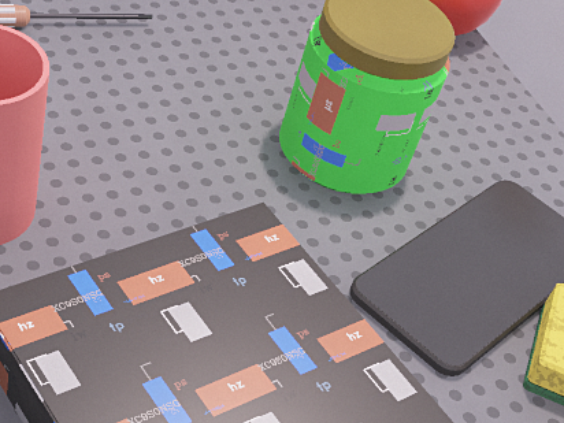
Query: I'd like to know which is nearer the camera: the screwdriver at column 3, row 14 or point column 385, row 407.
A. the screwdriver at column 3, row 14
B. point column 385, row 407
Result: B.
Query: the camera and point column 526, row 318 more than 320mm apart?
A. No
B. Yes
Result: B.
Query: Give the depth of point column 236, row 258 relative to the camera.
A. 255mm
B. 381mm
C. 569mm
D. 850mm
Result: C.
